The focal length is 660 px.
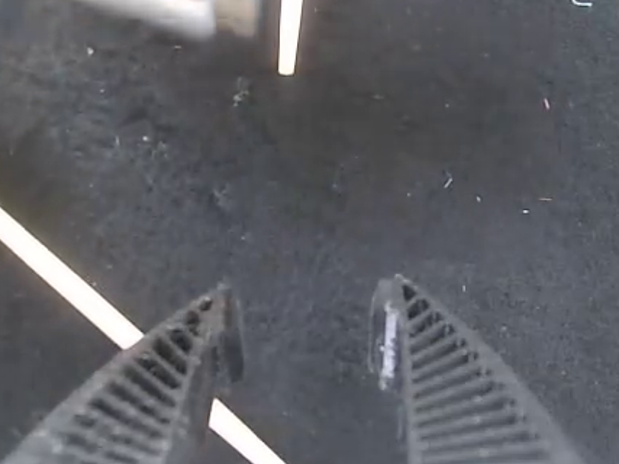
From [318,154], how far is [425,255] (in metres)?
0.023

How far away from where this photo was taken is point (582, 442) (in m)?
0.100

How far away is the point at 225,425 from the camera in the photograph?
0.300 ft

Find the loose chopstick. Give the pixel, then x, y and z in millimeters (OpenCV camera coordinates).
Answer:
(28,257), at (-40, 4, 93)

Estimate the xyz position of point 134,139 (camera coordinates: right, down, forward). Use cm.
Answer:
(-2.7, -1.4, 10.0)

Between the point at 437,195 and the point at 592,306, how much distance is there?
3.0cm

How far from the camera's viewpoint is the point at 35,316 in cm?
9.1

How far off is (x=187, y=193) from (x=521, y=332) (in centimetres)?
5.5

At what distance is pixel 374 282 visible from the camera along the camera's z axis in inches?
3.94

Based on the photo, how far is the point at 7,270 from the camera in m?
0.092

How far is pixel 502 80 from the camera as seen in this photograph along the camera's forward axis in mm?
114

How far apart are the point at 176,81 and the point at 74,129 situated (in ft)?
0.057

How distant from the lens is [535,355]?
102mm

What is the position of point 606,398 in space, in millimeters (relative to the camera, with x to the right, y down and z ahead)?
(45, 25, 102)

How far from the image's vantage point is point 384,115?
0.108 metres
